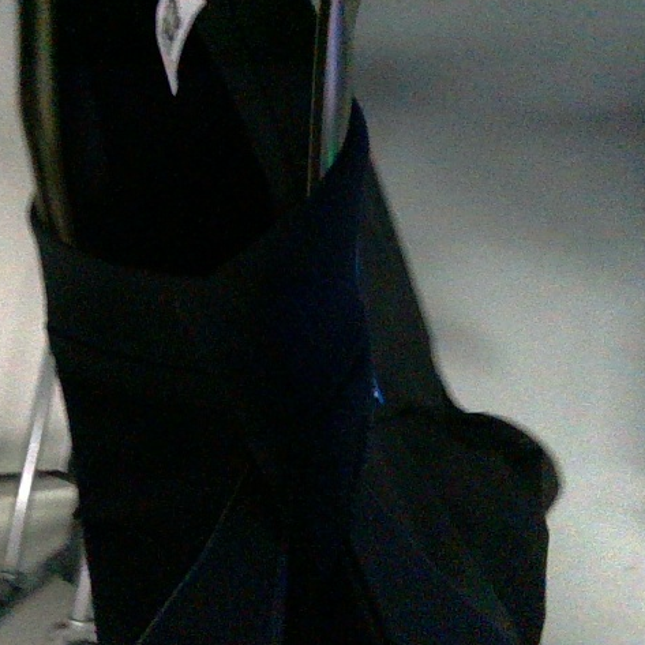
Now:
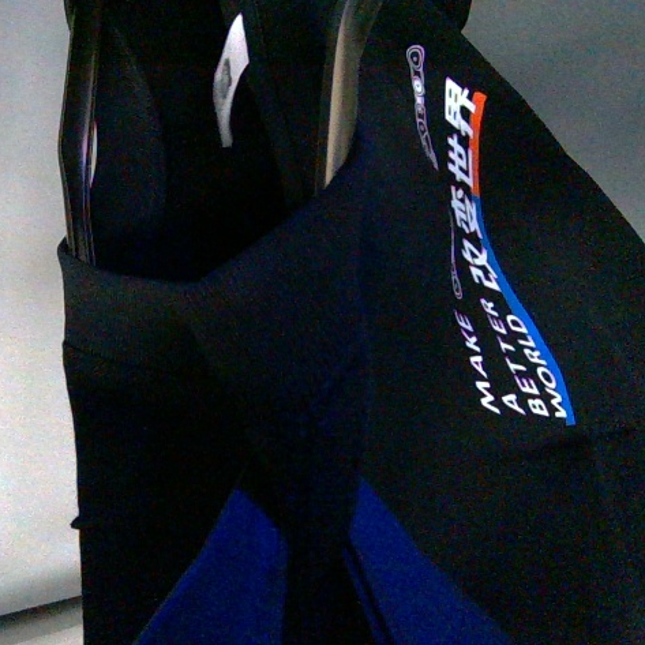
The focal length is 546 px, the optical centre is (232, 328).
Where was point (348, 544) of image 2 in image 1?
on the gripper
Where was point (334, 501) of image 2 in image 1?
on the gripper
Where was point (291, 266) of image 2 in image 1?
moved
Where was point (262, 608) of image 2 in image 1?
on the gripper
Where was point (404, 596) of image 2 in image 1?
on the gripper
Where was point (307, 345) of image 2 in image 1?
moved
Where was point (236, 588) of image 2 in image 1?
on the gripper
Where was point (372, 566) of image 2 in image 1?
on the gripper
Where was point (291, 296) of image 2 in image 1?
moved
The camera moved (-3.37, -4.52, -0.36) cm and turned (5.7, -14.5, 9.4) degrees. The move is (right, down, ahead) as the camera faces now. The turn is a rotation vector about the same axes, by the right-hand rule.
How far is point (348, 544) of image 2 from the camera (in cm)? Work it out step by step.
In image 1: it moves with the camera, so can't triangulate
Depth ≈ 7.1 cm
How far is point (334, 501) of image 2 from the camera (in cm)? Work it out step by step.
In image 1: it moves with the camera, so can't triangulate
Depth ≈ 7.5 cm
